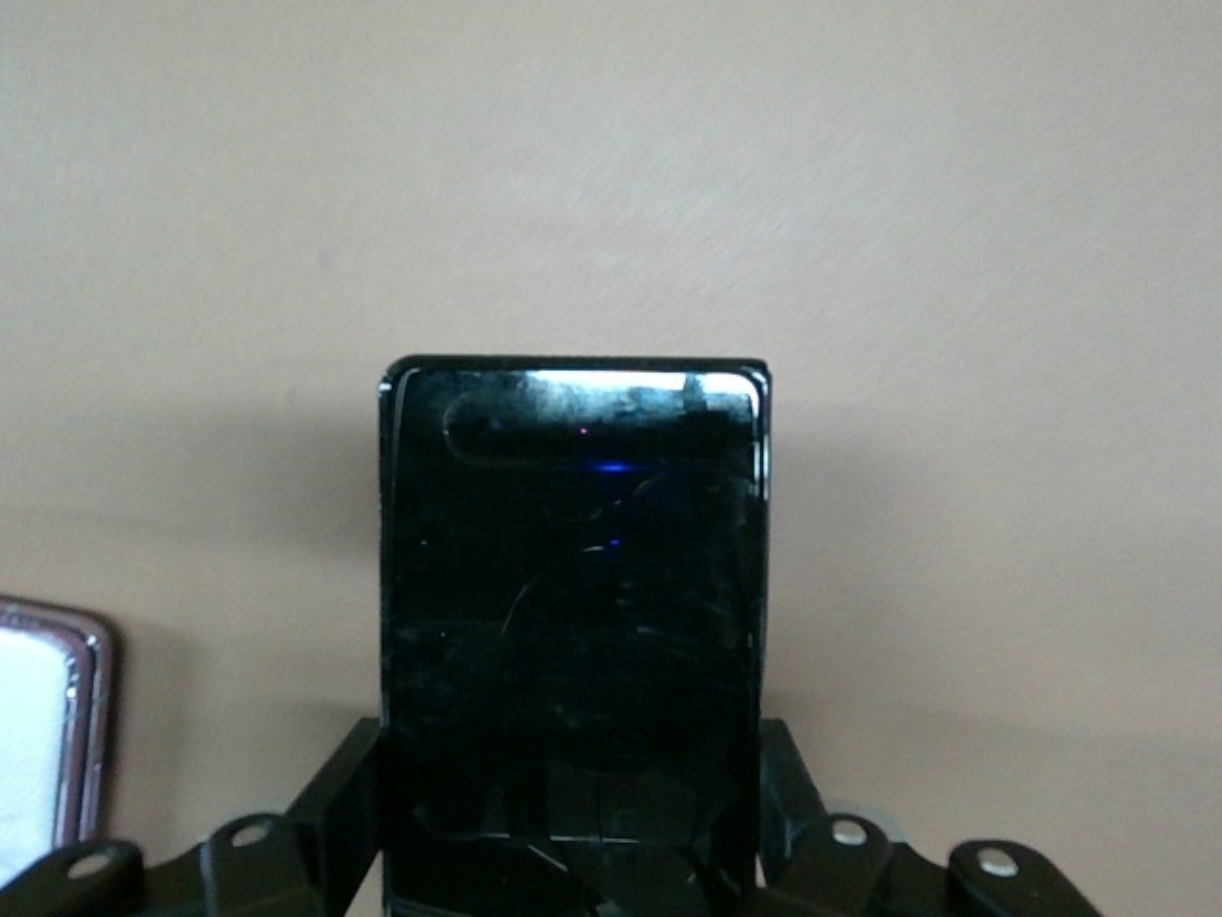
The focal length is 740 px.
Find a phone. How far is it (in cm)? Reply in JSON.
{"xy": [575, 505], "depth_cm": 12.8}
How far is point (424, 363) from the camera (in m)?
0.128
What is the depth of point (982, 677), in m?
0.180
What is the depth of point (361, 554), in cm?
17.3
